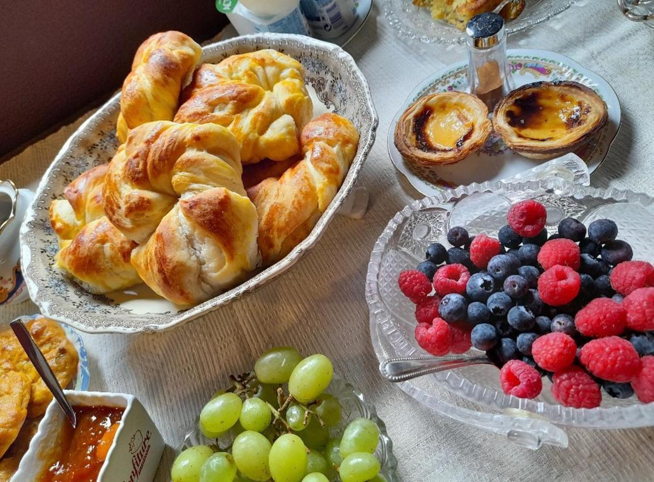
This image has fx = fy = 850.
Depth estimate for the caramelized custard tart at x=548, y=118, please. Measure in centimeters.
Around 55.7 cm.
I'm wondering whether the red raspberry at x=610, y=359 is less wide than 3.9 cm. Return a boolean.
True
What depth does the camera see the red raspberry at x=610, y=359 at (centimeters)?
Around 41.4 cm.
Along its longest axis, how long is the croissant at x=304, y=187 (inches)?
Around 4.2 in.
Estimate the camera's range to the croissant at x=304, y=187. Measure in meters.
Around 0.539 m.
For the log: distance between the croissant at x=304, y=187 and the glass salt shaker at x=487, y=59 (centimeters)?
Around 15.9 cm.
